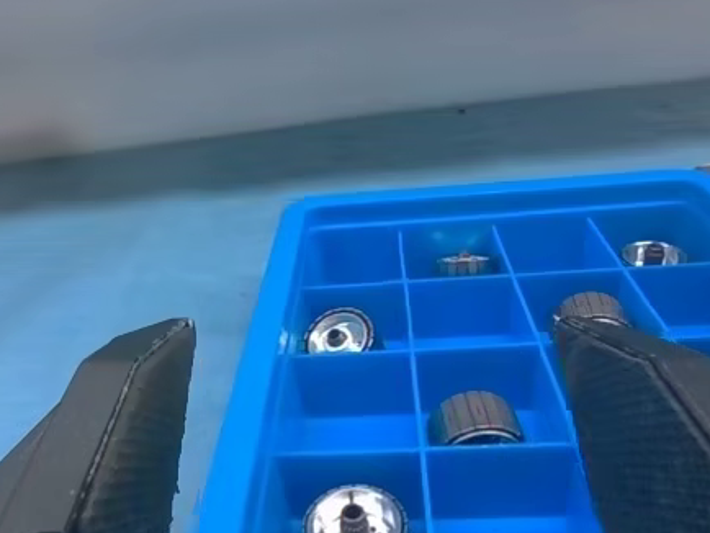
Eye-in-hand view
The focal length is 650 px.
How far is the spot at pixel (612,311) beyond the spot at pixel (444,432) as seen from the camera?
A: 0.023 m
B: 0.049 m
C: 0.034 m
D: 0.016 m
B
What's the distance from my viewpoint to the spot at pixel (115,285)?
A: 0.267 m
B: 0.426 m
B
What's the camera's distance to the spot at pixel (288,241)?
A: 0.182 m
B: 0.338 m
B
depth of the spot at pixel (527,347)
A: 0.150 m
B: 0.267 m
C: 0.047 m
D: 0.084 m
B
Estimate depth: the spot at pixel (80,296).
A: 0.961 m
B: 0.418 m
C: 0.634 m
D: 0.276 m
B
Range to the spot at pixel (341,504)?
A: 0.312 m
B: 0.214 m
B
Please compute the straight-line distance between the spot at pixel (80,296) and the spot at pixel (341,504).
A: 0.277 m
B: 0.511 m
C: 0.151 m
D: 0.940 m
A
